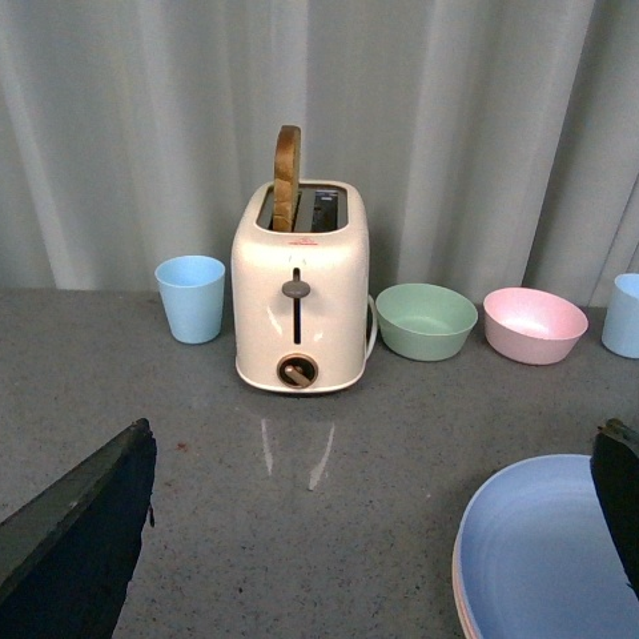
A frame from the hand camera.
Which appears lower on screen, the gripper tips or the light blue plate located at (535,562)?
the light blue plate located at (535,562)
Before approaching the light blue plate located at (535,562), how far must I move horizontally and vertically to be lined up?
146 mm to the right / 272 mm down
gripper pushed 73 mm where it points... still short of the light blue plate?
yes
